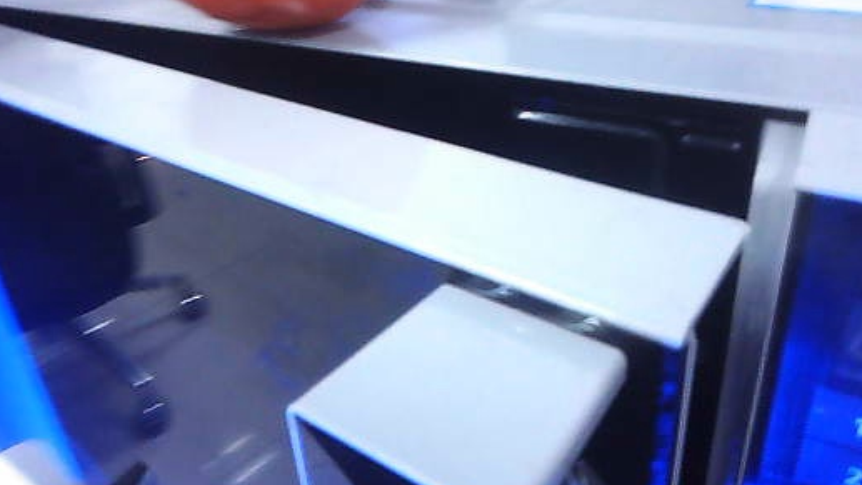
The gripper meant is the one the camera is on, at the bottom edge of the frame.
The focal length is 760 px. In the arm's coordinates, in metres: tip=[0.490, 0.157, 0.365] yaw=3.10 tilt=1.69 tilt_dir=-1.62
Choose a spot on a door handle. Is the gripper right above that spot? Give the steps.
Door handle: at (449, 422)
Spot straight below the gripper: (362, 474)
Error right in the picture ≈ 0.011 m
Error up in the picture ≈ 0.006 m
Picture right, in the arm's axes = (cos(yaw), sin(yaw)) = (cos(3.10), sin(3.10)) = (-0.999, 0.042)
Picture up, in the arm's axes = (-sin(yaw), cos(yaw)) = (-0.042, -0.999)
Move = error right × picture right + error up × picture up = 0.011 × (-0.999, 0.042) + 0.006 × (-0.042, -0.999) = (-0.011, -0.006) m
Target = tip + move = (0.490, 0.157) + (-0.011, -0.006) = (0.479, 0.151) m
Length of the move = √((-0.011)² + (-0.006)²) = 0.013 m
Lined up (within 0.02 m)? 0.013 < 0.02, so yes
